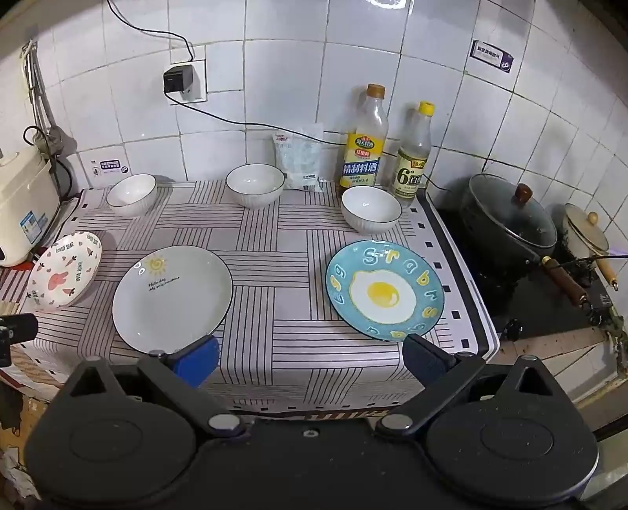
proximity winner point (209,360) vs point (464,113) ... point (209,360)
point (313,380) vs point (372,80) closest ... point (313,380)
3D distance between point (313,380) and point (510,84) ... 78.8 cm
depth to point (510,84) ... 47.1 cm
point (257,81) depth value ... 49.7 cm
viewer distance to point (308,401) ... 48.9 cm
